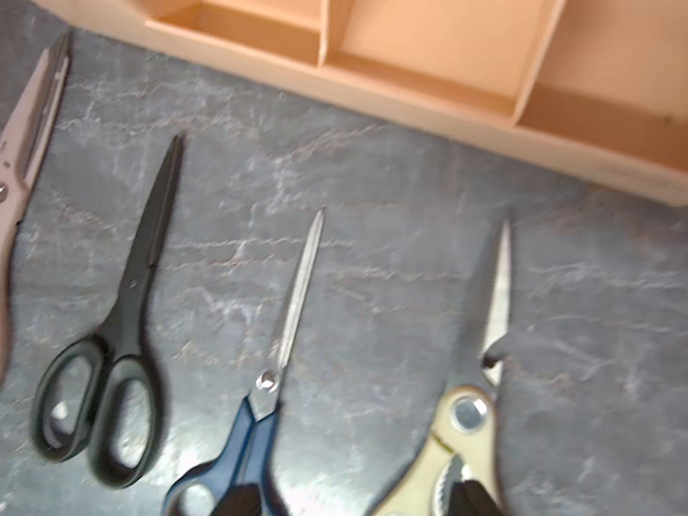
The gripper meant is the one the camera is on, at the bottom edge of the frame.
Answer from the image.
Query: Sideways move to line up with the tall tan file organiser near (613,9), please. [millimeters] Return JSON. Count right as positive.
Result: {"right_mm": 106}
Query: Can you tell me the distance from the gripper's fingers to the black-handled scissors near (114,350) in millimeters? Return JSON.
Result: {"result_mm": 197}
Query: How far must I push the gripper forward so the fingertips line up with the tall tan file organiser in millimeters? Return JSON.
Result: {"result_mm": 148}
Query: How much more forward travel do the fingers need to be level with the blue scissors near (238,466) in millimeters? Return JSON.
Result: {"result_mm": 101}
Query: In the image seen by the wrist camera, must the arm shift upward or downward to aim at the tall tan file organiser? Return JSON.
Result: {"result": "up"}
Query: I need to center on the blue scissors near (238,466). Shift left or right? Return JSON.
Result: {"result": "left"}
